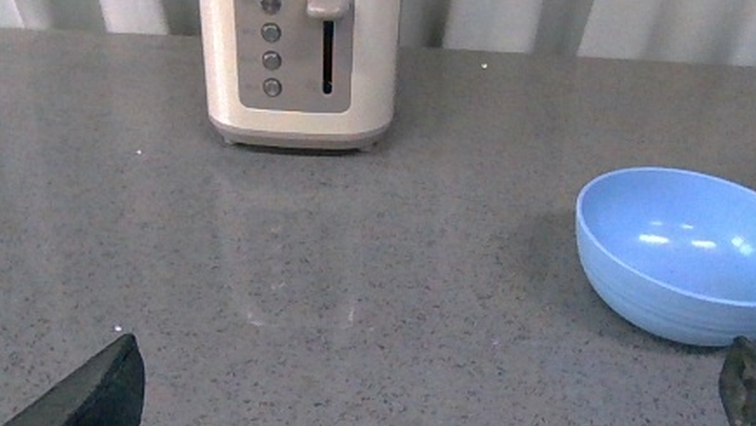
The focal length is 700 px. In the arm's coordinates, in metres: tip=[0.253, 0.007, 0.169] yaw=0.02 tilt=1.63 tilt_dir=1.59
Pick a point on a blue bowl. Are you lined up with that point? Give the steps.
Blue bowl: pixel (699, 258)
Spot straight below the gripper: below the picture
Error right in the picture ≈ 0.205 m
Error up in the picture ≈ 0.285 m
Picture right, in the arm's axes = (cos(yaw), sin(yaw)) = (cos(0.02), sin(0.02)) = (1.000, 0.020)
Picture up, in the arm's axes = (-sin(yaw), cos(yaw)) = (-0.020, 1.000)
Move = error right × picture right + error up × picture up = 0.205 × (1.000, 0.020) + 0.285 × (-0.020, 1.000) = (0.199, 0.289) m
Goal = tip + move = (0.253, 0.007) + (0.199, 0.289) = (0.452, 0.296) m
Distance to move = √(0.199² + 0.289²) = 0.351 m
Lined up (within 0.02 m)? 0.351 ≥ 0.02, so no
